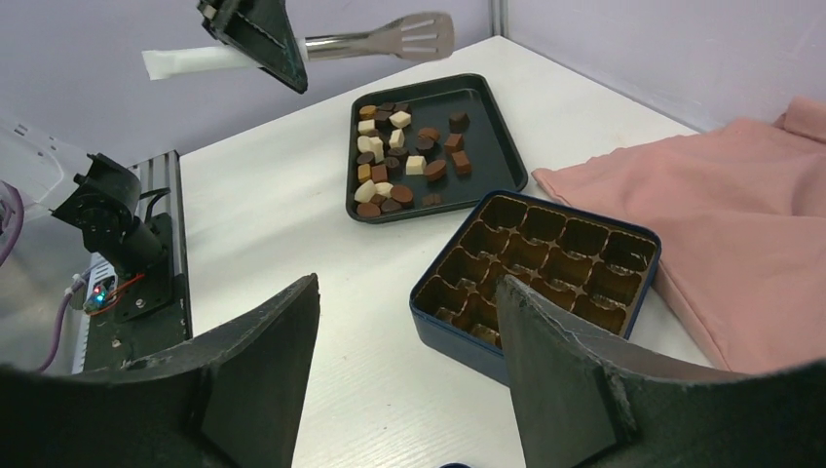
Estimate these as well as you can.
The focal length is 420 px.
Determine how far the end effector tips are from the box at 545,263. [millimeters] Digits only.
=> 295
